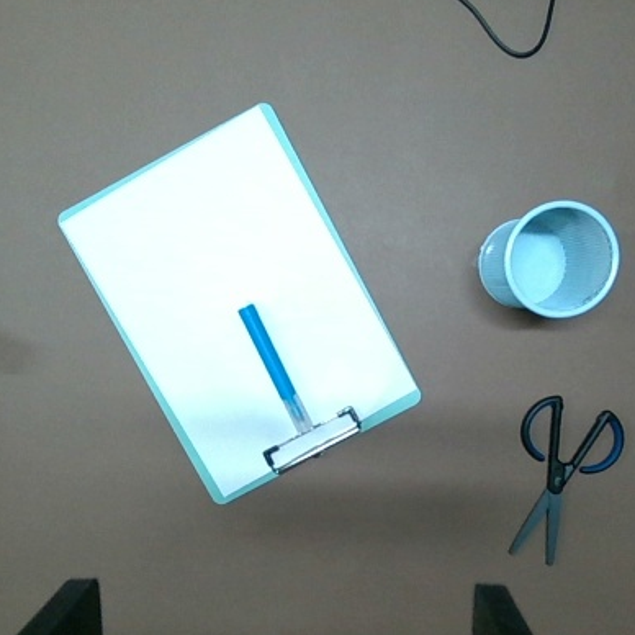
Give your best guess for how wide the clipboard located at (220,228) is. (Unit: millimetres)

220

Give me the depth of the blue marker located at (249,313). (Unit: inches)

23

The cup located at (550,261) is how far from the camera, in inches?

23

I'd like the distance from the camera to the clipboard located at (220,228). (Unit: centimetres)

58

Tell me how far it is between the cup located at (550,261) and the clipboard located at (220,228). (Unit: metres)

0.30

